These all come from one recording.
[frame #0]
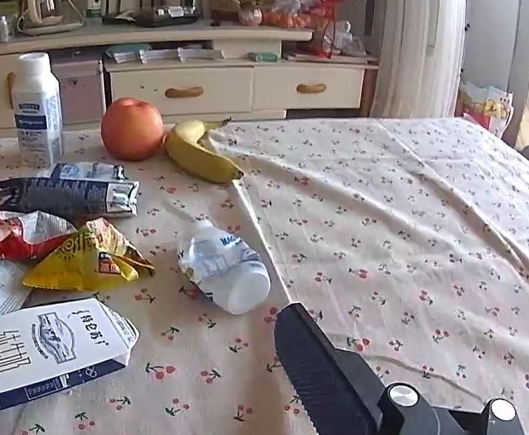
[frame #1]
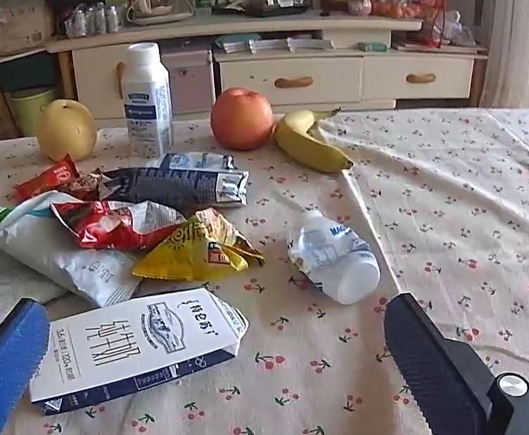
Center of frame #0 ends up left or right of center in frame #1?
right
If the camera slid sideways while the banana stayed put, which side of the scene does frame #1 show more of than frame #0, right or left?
left
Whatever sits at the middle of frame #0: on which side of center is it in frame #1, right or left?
right
